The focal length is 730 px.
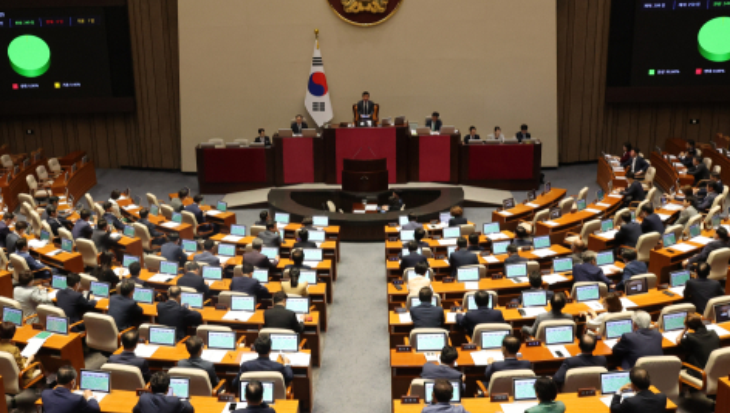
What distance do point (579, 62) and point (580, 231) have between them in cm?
841

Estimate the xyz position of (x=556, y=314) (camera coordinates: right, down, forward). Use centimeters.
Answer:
(216, 122, 819)

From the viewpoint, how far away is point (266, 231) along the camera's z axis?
1220cm

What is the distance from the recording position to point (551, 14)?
63.1ft

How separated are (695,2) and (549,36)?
3.77 metres

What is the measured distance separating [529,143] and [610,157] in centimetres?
216

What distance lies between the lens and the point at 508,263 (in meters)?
10.4

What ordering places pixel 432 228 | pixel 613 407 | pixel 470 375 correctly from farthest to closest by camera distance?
pixel 432 228
pixel 470 375
pixel 613 407

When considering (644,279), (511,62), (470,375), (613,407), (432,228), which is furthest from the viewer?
(511,62)

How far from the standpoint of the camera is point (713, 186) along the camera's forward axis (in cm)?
1289

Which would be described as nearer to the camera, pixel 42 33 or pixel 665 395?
pixel 665 395

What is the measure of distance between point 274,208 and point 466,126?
634 cm

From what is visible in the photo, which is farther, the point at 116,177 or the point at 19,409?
the point at 116,177

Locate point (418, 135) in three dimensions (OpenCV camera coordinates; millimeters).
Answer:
(1334, -1775, 18135)

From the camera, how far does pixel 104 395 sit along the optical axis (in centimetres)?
693

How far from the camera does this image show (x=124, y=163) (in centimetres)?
2162

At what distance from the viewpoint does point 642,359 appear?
6988 mm

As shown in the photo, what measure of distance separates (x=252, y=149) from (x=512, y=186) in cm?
658

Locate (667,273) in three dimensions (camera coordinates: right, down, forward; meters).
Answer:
(4.54, 1.00, 10.87)

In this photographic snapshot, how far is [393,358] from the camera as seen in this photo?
7.70m

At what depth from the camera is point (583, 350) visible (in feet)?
22.8

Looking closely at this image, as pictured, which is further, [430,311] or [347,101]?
[347,101]

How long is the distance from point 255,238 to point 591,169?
40.5ft
